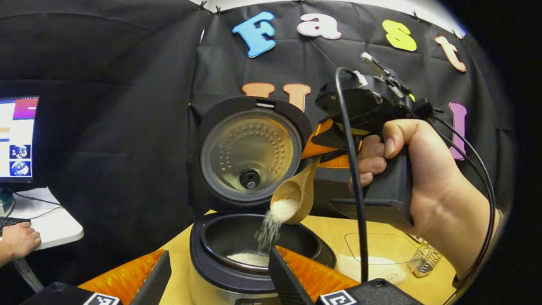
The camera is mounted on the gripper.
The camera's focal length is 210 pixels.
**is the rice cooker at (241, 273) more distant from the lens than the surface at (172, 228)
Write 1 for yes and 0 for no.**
0

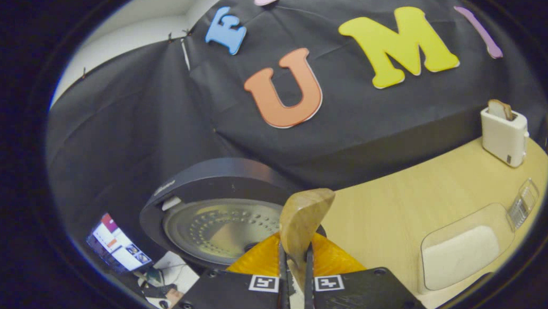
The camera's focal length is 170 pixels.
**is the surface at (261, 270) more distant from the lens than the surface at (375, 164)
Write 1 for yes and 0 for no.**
0

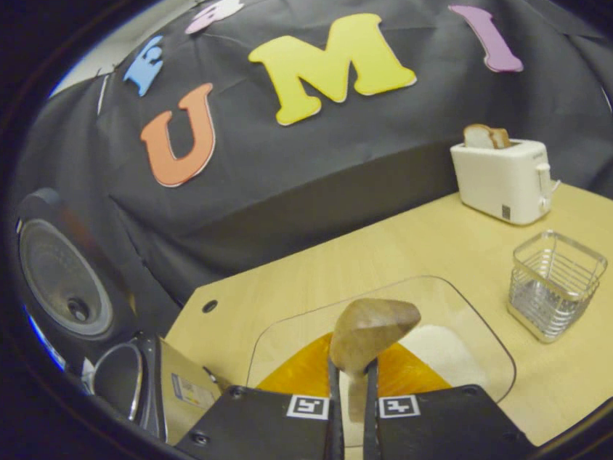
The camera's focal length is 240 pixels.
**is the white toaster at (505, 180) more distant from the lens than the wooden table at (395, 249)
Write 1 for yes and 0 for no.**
0

